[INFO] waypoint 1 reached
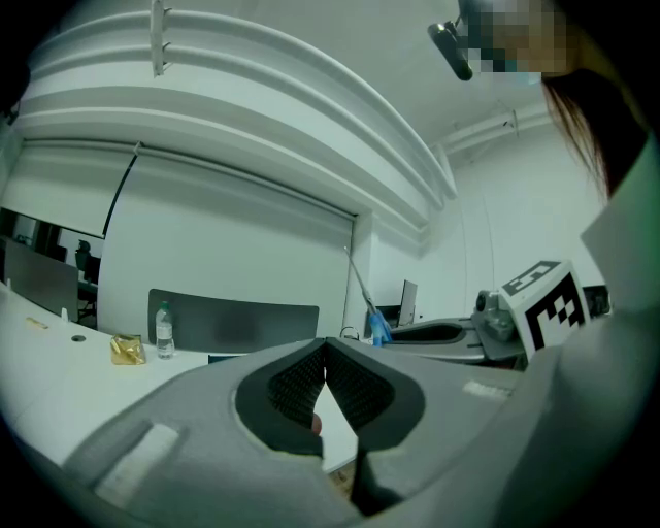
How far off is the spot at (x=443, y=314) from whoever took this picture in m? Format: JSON {"answer_m": 1.57}
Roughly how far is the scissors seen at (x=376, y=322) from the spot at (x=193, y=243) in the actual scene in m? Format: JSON {"answer_m": 1.02}
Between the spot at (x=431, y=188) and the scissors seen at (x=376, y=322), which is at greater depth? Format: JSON {"answer": "spot at (x=431, y=188)"}
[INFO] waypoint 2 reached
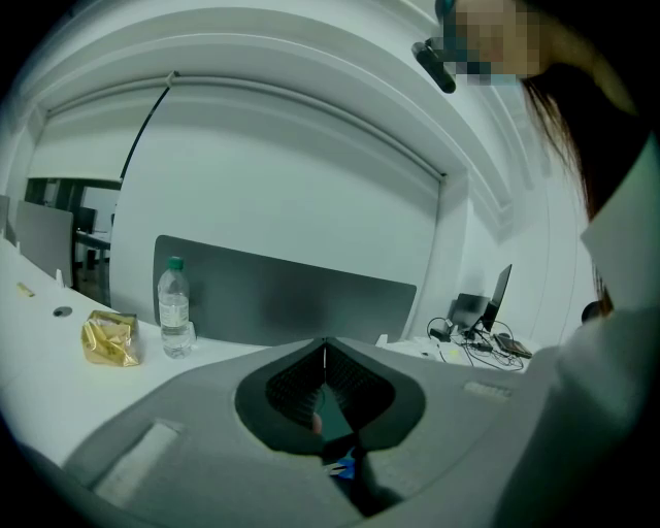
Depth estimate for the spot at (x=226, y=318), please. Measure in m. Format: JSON {"answer_m": 0.33}
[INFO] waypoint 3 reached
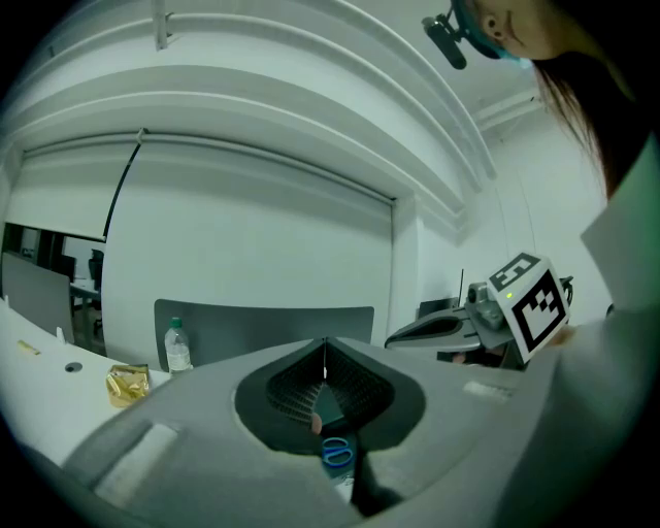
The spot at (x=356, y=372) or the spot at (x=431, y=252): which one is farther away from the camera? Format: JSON {"answer": "spot at (x=431, y=252)"}
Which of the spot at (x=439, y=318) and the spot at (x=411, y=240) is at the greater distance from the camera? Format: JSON {"answer": "spot at (x=411, y=240)"}
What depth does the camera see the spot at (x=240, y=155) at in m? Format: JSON {"answer_m": 0.69}
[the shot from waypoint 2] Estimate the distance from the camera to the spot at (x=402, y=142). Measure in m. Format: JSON {"answer_m": 0.74}
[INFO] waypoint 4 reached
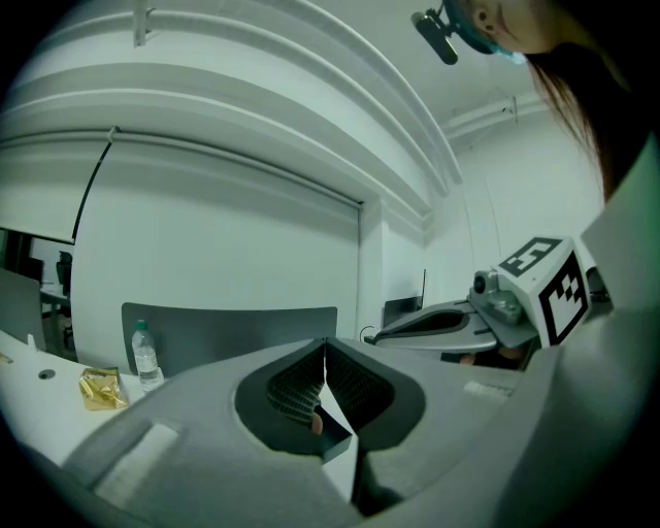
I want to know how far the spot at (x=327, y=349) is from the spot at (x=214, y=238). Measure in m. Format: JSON {"answer_m": 0.80}
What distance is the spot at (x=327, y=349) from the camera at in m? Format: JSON {"answer_m": 0.10}
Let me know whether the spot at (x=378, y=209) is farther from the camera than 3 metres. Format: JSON {"answer": false}
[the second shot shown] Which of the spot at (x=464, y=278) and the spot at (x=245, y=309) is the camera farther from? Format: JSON {"answer": "spot at (x=464, y=278)"}
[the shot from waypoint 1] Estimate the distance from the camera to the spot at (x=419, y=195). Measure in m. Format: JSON {"answer_m": 1.75}
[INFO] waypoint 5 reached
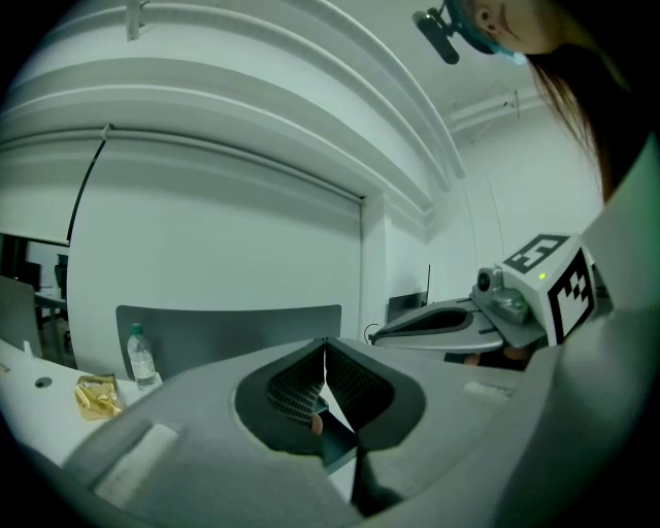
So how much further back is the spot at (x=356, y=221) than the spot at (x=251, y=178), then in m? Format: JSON {"answer_m": 0.47}
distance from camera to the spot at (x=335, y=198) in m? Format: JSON {"answer_m": 1.10}
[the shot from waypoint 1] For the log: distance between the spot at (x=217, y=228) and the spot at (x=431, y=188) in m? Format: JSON {"answer_m": 2.24}
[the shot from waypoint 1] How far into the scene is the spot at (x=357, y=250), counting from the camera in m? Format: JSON {"answer_m": 1.33}
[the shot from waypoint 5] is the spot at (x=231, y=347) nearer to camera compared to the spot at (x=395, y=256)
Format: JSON {"answer": true}
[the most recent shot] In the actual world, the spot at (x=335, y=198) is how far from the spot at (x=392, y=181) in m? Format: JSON {"answer_m": 0.66}
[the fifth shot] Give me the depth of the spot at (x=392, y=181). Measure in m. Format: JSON {"answer_m": 1.31}
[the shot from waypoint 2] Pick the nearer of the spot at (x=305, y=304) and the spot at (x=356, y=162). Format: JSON {"answer": "spot at (x=305, y=304)"}
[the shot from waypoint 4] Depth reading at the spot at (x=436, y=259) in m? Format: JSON {"answer_m": 1.72}
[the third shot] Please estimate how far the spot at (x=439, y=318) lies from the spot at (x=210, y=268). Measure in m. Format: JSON {"answer_m": 0.81}
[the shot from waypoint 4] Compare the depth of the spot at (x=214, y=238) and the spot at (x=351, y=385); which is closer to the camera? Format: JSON {"answer": "spot at (x=351, y=385)"}
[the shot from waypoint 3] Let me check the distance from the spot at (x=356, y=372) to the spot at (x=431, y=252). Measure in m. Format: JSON {"answer_m": 1.40}
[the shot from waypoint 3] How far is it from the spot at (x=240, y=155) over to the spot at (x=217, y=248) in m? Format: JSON {"answer_m": 0.53}
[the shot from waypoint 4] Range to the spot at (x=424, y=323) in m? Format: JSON {"answer_m": 0.15}
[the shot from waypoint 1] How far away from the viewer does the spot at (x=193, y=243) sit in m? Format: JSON {"answer_m": 0.72}
